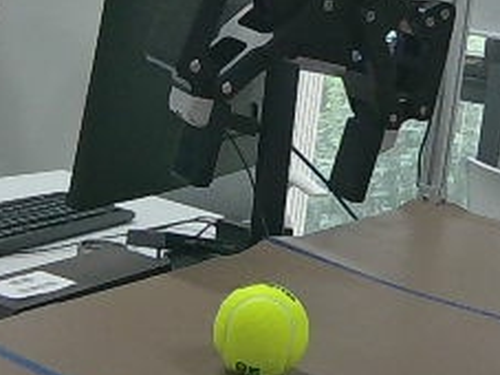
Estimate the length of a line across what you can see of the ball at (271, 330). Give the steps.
Real span ≈ 6.6 cm
Endpoints: (214, 330), (307, 330)
Apparent span = 307 - 214 = 93 px
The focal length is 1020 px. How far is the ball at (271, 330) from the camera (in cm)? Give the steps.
Depth = focal length × real span / apparent span = 1020 × 6.6 / 93 = 72.4 cm
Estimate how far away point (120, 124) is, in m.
1.034
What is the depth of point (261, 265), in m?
1.006
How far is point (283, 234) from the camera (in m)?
1.227
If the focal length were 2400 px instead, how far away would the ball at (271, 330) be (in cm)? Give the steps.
Depth = focal length × real span / apparent span = 2400 × 6.6 / 93 = 170.3 cm
